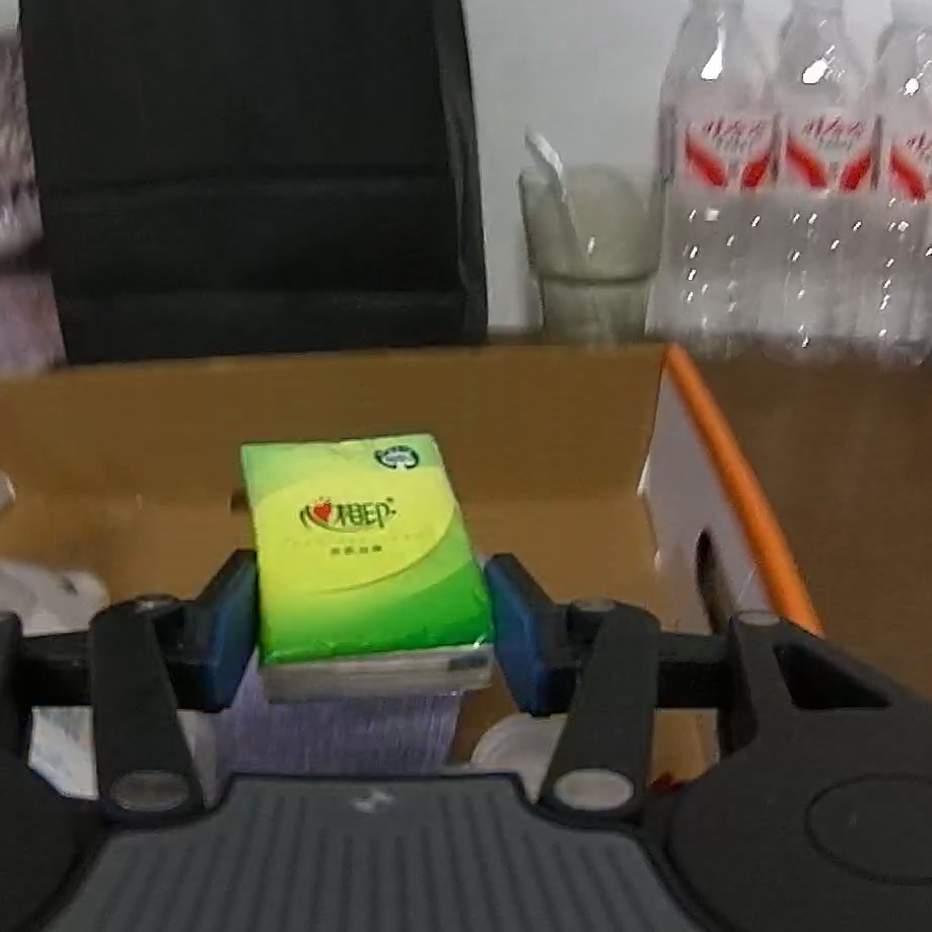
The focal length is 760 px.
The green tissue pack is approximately 4cm in width.
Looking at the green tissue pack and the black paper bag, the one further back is the black paper bag.
